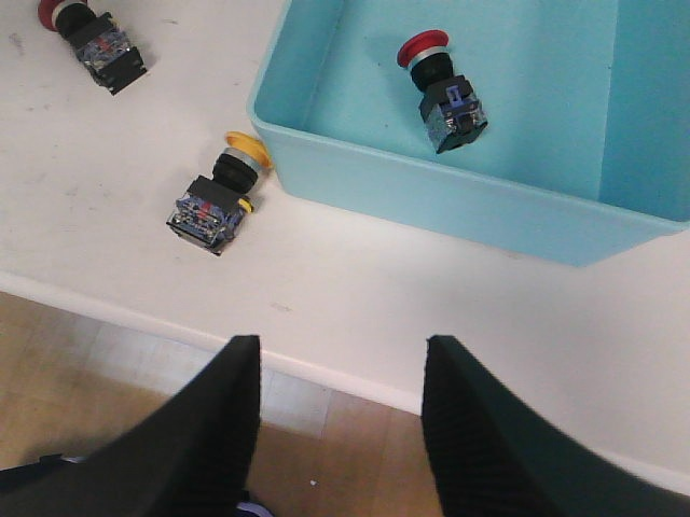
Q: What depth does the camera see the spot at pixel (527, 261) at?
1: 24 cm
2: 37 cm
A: 2
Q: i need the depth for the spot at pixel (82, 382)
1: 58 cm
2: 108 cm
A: 2
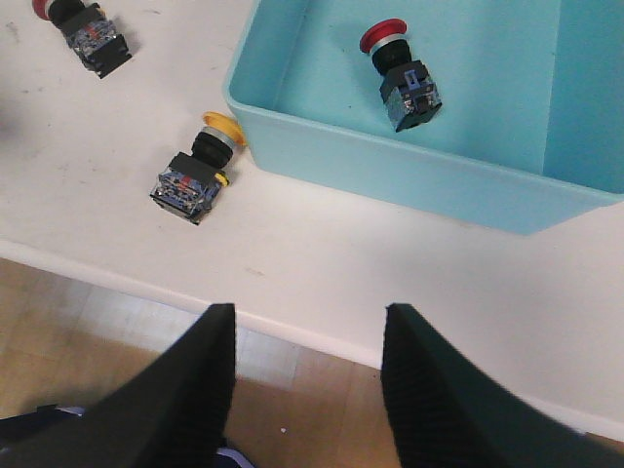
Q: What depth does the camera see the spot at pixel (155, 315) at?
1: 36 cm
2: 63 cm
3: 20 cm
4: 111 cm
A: 4
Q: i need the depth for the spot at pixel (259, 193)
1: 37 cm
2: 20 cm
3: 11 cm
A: 1
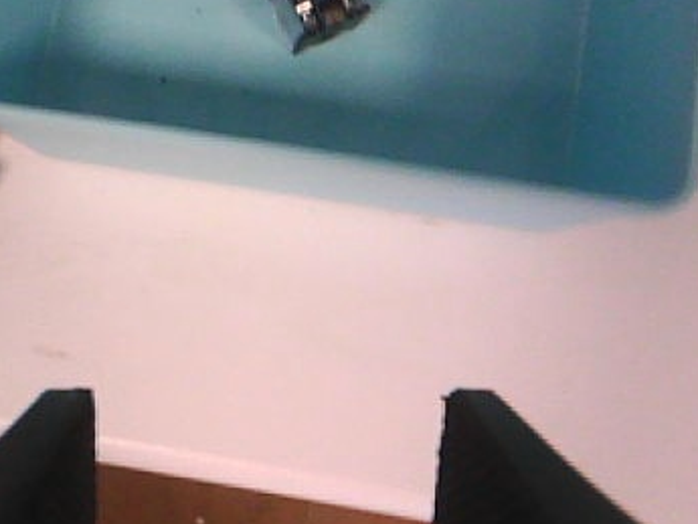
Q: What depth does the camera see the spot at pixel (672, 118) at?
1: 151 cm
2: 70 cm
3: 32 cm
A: 3
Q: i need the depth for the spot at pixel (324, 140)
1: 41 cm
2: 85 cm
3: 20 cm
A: 1
